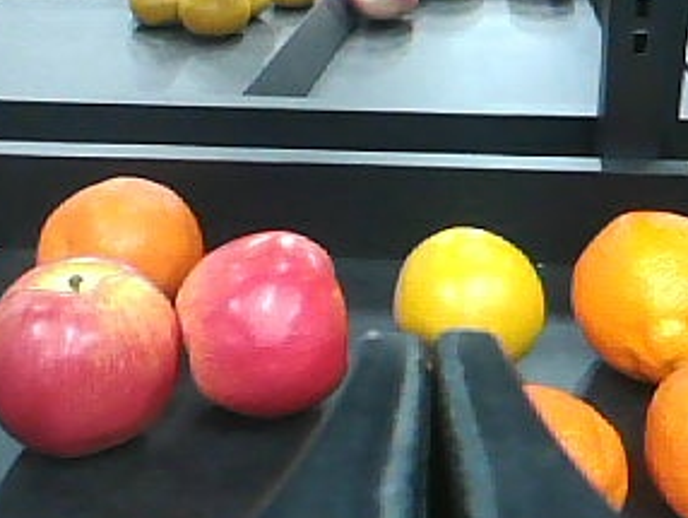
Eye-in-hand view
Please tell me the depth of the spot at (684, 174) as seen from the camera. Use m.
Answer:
about 0.775 metres
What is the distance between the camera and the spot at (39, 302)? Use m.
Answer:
about 0.592 metres
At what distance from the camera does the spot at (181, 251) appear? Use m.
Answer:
about 0.703 metres
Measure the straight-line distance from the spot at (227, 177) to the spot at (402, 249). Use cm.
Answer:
about 12.9 centimetres
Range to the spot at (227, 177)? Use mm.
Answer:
about 808 millimetres
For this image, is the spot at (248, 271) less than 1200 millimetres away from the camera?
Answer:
yep
